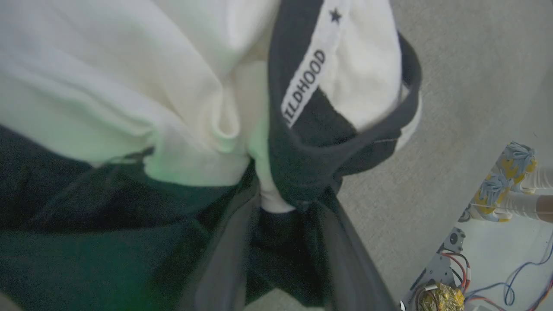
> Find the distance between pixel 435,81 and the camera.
0.167 m
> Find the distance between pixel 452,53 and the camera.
0.175 m
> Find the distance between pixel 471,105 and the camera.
0.181 m
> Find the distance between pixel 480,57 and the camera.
0.189 m
